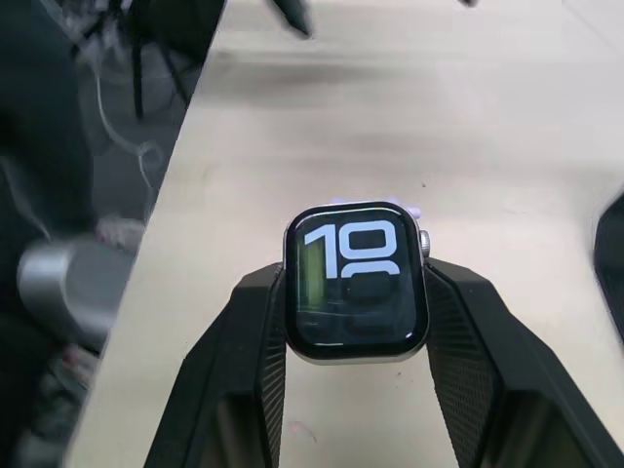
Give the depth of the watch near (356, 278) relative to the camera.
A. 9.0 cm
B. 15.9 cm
A. 9.0 cm
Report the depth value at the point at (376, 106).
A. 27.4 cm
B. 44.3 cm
A. 27.4 cm
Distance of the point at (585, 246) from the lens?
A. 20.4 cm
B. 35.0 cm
A. 20.4 cm
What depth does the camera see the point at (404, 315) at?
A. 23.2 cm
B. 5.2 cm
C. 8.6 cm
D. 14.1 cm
C. 8.6 cm
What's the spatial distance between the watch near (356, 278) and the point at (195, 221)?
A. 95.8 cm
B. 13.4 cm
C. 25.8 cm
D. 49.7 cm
B. 13.4 cm
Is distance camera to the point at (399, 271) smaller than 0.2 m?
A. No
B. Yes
B. Yes
